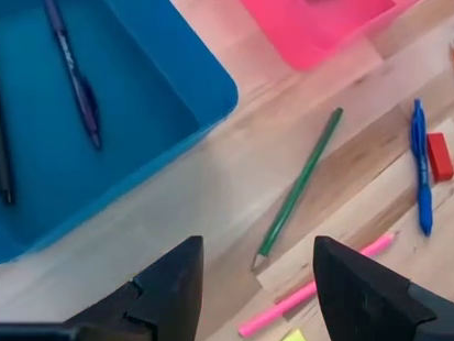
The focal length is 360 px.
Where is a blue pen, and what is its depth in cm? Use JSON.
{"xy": [419, 127], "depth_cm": 36.1}
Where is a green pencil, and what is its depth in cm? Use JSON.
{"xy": [301, 182], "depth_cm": 31.4}
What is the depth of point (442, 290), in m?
0.331
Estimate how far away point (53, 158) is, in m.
0.263
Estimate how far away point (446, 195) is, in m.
0.357
